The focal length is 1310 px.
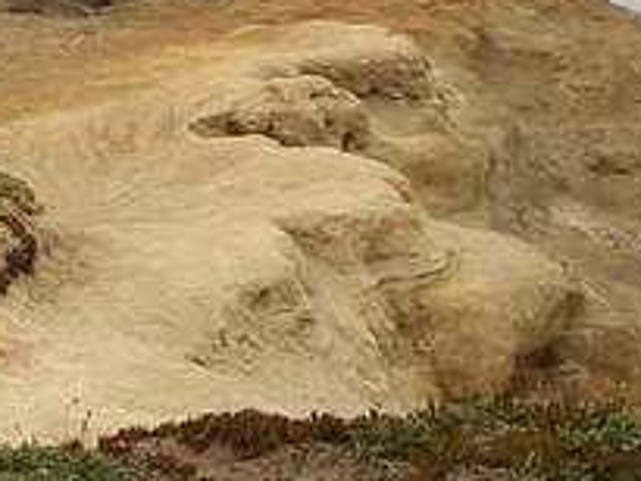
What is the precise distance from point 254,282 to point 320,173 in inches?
142

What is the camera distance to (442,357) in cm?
1650

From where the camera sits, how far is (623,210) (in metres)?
25.0

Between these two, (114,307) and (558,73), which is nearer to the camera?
(114,307)

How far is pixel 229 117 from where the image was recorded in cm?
1969

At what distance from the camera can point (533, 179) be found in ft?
78.5

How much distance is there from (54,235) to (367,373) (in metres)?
3.98

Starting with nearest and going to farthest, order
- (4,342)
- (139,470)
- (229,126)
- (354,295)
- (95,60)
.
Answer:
(139,470) < (4,342) < (354,295) < (229,126) < (95,60)

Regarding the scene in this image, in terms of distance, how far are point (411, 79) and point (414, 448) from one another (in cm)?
1387

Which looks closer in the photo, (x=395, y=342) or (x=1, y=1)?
(x=395, y=342)

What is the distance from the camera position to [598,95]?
27.3m

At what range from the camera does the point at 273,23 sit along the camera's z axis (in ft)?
84.9

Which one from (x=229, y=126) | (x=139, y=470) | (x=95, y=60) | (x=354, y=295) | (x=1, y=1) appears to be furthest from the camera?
(x=1, y=1)

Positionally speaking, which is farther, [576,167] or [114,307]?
[576,167]

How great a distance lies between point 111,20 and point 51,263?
1363cm

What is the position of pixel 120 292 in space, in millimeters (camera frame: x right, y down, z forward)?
(-2215, 569, 14305)

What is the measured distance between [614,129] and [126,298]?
49.4ft

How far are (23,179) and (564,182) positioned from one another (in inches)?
441

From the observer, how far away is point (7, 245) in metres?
14.0

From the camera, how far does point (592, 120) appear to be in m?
26.9

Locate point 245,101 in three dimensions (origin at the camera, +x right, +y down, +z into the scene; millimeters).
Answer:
(-1154, -2103, 19889)

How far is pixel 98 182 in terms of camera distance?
18502mm

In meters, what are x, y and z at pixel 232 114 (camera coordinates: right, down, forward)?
(-1.33, -1.90, 19.71)
